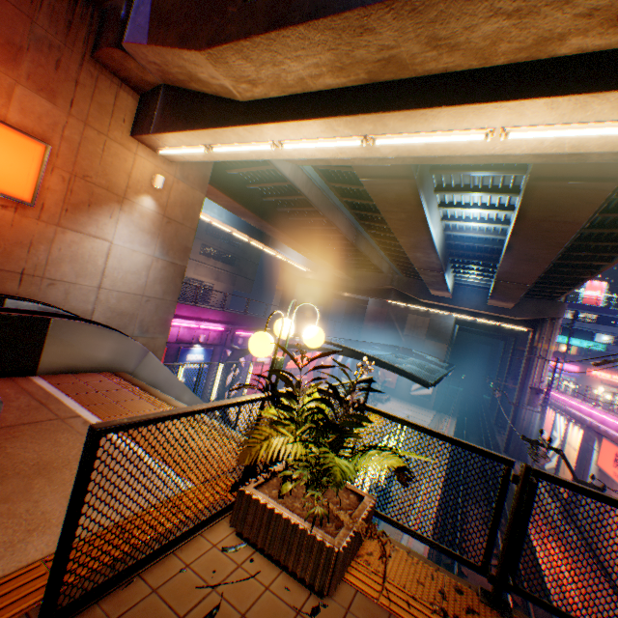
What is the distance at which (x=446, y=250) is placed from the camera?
856 inches

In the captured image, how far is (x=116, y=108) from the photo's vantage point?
30.4 ft

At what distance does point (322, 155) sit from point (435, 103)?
320 cm

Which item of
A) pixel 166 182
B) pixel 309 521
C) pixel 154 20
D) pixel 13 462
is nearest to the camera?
pixel 309 521

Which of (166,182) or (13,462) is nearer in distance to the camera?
(13,462)

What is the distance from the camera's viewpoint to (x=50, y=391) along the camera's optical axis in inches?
188

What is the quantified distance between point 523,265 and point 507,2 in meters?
15.8

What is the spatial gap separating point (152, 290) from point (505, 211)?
1549 cm

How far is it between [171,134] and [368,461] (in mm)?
9922

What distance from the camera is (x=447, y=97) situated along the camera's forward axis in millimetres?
5344

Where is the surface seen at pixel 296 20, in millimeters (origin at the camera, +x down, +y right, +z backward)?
(-4868, -204, -5219)

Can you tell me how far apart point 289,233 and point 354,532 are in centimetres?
2311

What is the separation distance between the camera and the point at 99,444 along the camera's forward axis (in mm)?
1771

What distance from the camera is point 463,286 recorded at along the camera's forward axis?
32.0 meters

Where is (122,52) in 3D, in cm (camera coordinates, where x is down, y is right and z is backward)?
(-691, -504, -833)

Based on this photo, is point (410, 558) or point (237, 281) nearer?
point (410, 558)

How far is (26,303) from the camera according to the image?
6465 mm

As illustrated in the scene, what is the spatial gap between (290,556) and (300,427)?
100 cm

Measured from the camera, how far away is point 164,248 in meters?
11.6

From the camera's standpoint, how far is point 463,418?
153ft

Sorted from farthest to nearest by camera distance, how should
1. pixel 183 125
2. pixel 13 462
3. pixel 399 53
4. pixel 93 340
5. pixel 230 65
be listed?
pixel 183 125 → pixel 230 65 → pixel 93 340 → pixel 399 53 → pixel 13 462

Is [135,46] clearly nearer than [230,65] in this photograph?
No

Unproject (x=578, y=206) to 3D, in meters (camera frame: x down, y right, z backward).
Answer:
(-3.30, 8.67, -9.92)
